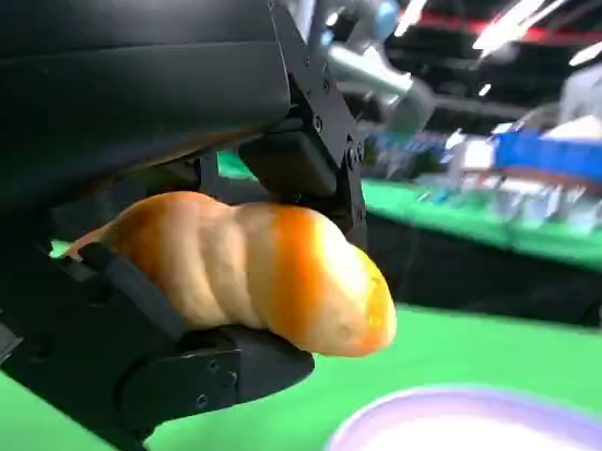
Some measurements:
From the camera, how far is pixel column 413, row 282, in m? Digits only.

0.779

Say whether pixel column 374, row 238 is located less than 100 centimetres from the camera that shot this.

yes

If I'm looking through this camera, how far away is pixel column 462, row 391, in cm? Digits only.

24.1

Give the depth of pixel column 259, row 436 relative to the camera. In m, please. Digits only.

0.220

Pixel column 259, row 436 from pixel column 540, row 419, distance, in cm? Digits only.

15.3

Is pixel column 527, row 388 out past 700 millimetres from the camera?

no

